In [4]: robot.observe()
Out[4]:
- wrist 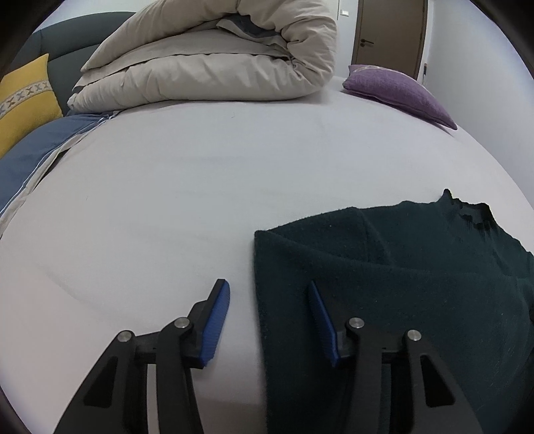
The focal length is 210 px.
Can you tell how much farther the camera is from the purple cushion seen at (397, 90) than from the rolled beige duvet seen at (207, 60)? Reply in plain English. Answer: Taking the rolled beige duvet seen at (207, 60) as the reference, the purple cushion seen at (397, 90) is farther away by 10.4 cm.
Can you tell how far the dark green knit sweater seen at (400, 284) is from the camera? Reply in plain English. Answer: From the lens, the dark green knit sweater seen at (400, 284) is about 11.5 cm away.
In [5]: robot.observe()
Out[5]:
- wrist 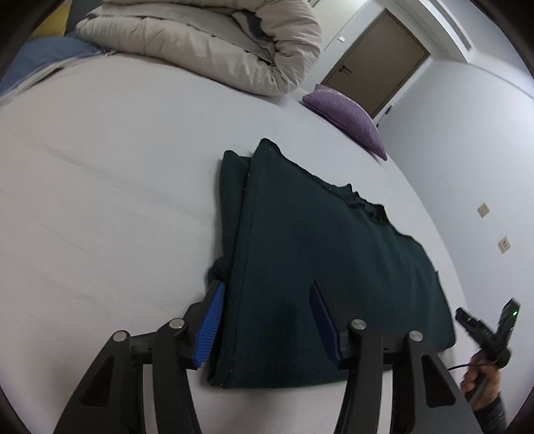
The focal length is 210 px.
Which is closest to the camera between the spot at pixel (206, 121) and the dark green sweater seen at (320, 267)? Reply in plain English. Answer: Checking the spot at pixel (206, 121) against the dark green sweater seen at (320, 267), the one with less depth is the dark green sweater seen at (320, 267).
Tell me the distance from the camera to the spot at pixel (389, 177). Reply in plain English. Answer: Measured from the camera, the spot at pixel (389, 177) is 66.7 cm away.
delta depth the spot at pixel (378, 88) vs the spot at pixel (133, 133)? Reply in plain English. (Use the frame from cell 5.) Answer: Compared with the spot at pixel (133, 133), the spot at pixel (378, 88) is farther from the lens by 192.0 cm.
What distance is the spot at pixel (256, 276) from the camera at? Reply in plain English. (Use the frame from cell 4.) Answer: The depth of the spot at pixel (256, 276) is 12.0 cm.
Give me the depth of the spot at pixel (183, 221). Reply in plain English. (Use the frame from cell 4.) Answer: The camera is separated from the spot at pixel (183, 221) by 15.1 cm.
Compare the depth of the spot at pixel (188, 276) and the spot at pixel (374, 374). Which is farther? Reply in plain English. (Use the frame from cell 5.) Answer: Of the pair the spot at pixel (188, 276) and the spot at pixel (374, 374), the one farther out is the spot at pixel (188, 276).
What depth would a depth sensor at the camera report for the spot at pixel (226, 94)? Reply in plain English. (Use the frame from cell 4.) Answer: The distance from the camera to the spot at pixel (226, 94) is 35.1 cm.
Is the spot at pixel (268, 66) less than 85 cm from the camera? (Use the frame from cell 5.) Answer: Yes.
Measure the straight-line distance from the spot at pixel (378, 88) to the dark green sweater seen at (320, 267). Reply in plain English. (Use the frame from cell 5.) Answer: The straight-line distance between the spot at pixel (378, 88) and the dark green sweater seen at (320, 267) is 320.4 cm.
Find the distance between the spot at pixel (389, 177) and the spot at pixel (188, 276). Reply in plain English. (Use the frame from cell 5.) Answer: Going straight from the spot at pixel (389, 177) to the spot at pixel (188, 276) covers 78.2 cm.
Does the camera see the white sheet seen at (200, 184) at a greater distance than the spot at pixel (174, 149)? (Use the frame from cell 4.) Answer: No.
